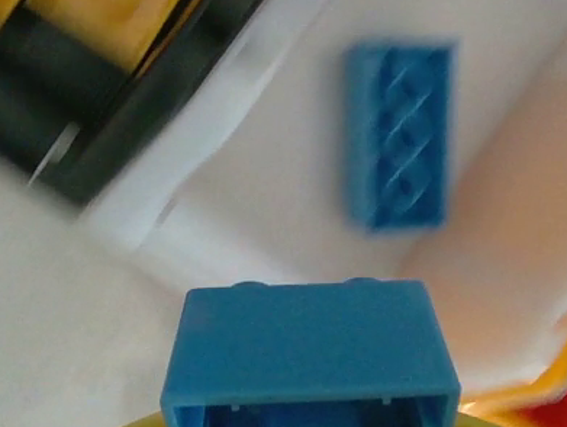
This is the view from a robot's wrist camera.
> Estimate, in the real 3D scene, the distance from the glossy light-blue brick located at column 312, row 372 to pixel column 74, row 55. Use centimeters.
12.6
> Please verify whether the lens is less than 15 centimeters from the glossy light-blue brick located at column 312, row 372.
Yes
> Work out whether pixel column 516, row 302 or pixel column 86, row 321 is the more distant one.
pixel column 86, row 321
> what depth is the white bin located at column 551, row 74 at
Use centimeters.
21.6
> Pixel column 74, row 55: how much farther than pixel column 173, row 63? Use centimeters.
4.3
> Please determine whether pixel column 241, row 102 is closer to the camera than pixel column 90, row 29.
Yes
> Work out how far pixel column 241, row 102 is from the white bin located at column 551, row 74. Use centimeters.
15.2
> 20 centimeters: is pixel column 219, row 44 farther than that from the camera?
No
